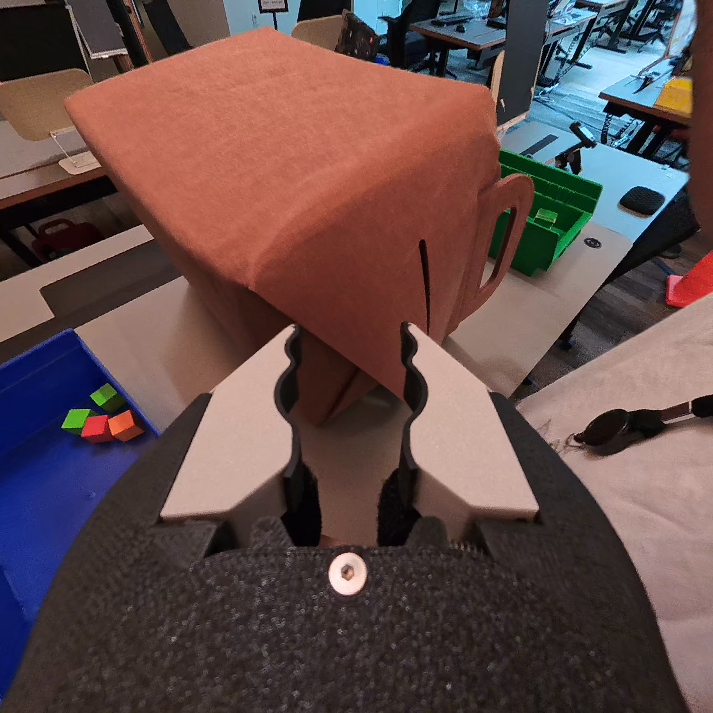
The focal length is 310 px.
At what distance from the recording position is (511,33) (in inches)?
40.03

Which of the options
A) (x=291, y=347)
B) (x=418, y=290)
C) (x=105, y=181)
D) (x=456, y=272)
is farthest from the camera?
(x=105, y=181)

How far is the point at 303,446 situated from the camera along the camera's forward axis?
413 mm

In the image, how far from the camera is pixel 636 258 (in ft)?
3.466

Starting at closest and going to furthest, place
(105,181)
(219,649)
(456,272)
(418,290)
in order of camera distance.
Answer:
(219,649)
(418,290)
(456,272)
(105,181)

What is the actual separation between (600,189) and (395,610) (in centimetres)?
80.6

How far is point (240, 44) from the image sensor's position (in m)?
0.375

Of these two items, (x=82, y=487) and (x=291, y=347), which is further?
(x=82, y=487)

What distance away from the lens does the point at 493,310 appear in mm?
554

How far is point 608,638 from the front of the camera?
0.152ft

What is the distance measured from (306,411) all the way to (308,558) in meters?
0.351

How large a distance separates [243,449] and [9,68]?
1872 millimetres

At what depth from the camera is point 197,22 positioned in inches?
157.21

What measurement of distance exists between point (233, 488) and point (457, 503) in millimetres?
47

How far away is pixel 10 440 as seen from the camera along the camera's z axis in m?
0.393

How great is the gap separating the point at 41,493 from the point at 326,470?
0.336m

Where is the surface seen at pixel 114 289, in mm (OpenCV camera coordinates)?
(-430, -119, 556)

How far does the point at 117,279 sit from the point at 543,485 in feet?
2.338

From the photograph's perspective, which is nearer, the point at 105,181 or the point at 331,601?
the point at 331,601

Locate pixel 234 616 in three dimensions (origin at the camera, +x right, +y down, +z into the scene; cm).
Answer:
(-1.7, 3.7, 4.5)

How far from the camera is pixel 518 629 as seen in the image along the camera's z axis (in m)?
0.044

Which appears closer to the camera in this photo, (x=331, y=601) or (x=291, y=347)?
(x=331, y=601)

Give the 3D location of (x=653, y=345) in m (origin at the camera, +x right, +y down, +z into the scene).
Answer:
(0.235, -0.009, 0.250)
